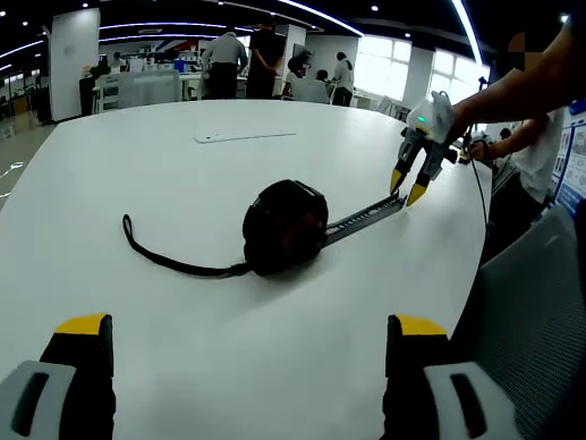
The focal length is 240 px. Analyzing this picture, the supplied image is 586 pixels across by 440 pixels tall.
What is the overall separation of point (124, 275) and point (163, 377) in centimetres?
11.3

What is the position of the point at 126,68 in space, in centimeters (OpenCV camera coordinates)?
(-357.7, -337.8, 354.0)

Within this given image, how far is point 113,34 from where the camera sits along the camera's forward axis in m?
3.482

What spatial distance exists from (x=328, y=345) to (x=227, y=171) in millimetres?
323

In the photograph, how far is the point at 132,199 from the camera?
0.283 metres

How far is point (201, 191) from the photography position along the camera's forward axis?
33.4cm

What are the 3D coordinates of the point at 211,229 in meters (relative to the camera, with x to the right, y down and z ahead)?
(-0.096, 0.012, 0.272)

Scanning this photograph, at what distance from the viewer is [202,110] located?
791 mm

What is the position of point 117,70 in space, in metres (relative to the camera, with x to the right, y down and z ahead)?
(-3.694, -3.254, 3.372)

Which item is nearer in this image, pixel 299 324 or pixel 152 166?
pixel 299 324

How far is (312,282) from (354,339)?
0.073 m

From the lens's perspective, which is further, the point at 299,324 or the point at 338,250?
the point at 338,250

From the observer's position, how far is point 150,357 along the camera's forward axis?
13.6cm

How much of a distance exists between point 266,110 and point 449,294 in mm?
935

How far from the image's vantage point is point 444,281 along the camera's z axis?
0.272 m

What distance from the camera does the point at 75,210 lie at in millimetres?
233

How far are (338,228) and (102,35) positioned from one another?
7.423 metres

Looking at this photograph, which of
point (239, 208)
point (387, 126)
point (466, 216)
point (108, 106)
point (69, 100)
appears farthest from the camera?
point (69, 100)

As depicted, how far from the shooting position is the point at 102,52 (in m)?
3.594

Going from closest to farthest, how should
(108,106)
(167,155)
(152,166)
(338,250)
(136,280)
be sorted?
(136,280)
(338,250)
(152,166)
(167,155)
(108,106)

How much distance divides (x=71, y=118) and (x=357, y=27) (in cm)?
730.2

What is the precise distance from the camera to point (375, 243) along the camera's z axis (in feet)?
1.032

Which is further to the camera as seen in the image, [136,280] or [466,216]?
[466,216]
